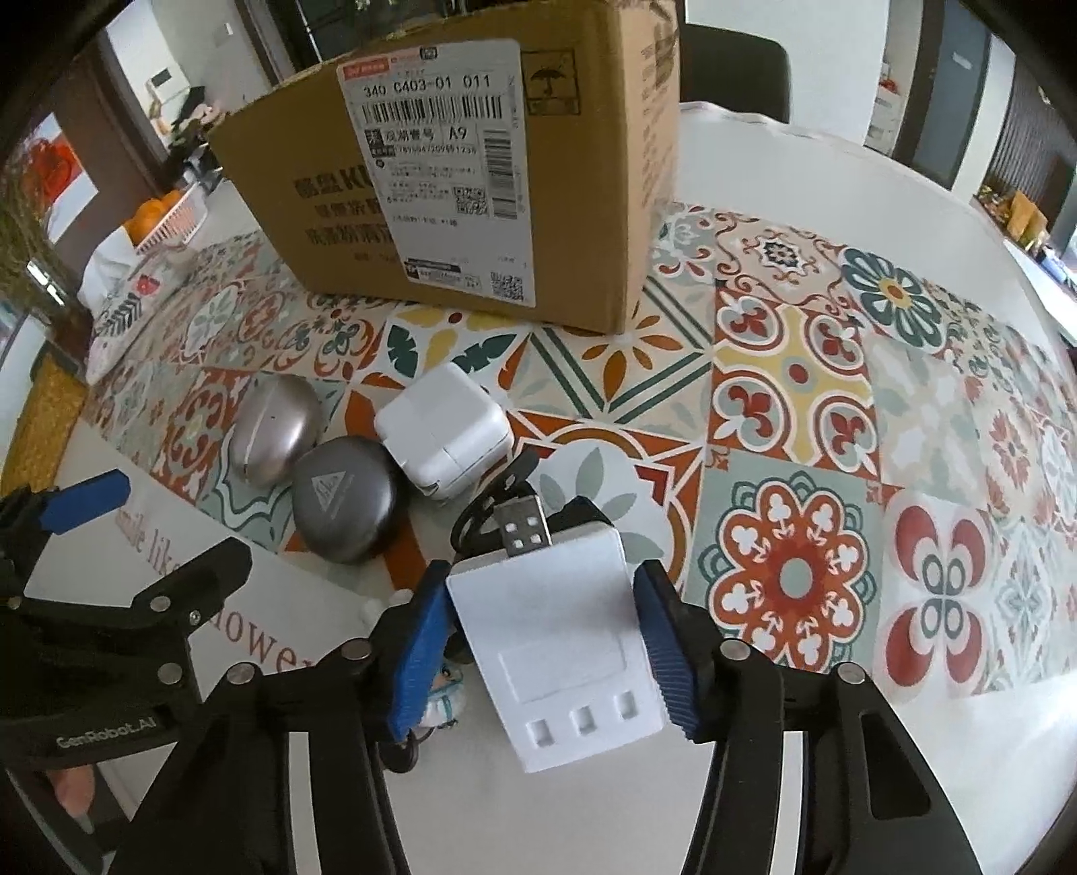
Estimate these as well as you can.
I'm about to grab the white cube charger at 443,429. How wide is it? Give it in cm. 4.3cm wide.
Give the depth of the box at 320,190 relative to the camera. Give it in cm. It's 14.8cm away.
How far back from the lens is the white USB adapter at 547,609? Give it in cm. Approximately 10.9cm.
